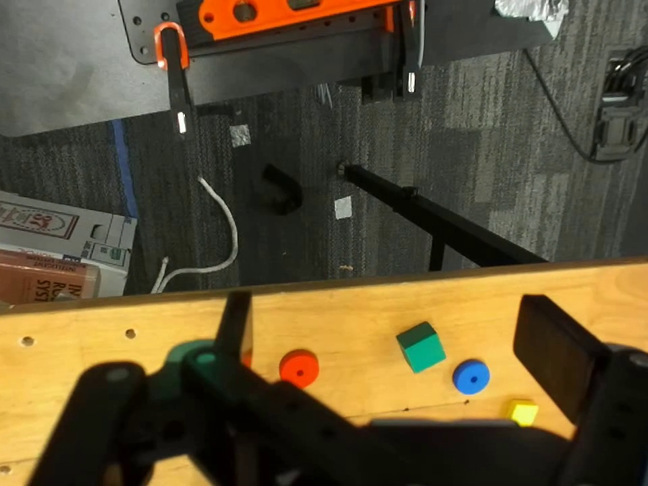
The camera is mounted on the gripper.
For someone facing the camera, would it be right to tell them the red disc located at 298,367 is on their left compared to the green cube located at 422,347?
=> No
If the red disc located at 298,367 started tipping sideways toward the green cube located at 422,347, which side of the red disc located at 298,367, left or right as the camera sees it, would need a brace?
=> Right
